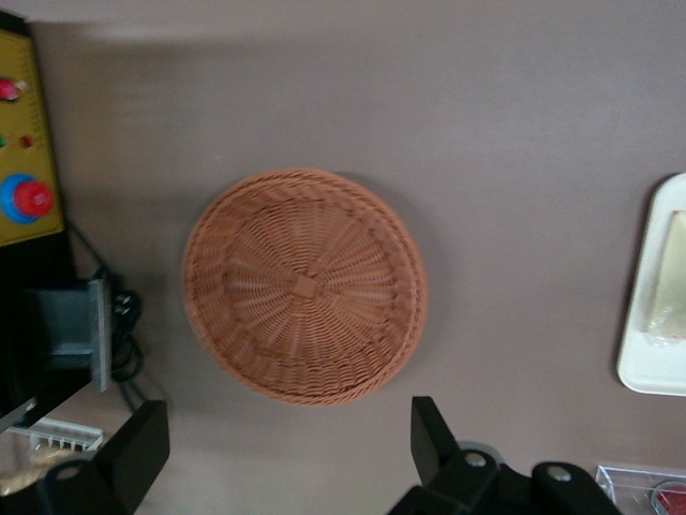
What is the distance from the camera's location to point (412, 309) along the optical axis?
1.547ft

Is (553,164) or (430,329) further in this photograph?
(430,329)

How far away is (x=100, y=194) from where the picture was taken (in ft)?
1.799

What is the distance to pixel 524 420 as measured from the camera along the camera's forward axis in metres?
0.549

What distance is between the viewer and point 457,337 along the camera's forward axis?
1.741 ft

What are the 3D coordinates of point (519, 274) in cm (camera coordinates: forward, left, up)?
(49.8, -20.8, -1.3)

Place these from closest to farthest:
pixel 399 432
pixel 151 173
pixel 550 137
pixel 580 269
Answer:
pixel 550 137 → pixel 580 269 → pixel 151 173 → pixel 399 432

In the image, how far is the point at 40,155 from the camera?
1.664 ft

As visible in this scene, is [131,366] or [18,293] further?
[131,366]

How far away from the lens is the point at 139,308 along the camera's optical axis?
23.07 inches

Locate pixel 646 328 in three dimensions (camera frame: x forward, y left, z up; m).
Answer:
(0.490, -0.357, -0.078)

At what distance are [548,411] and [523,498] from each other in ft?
1.686

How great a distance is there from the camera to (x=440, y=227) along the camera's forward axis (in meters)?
0.496

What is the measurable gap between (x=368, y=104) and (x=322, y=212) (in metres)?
0.134

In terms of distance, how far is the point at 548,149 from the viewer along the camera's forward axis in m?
0.457

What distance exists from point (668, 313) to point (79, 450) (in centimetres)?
84.2

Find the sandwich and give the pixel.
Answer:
[675,279]

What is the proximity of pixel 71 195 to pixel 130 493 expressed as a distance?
558 millimetres
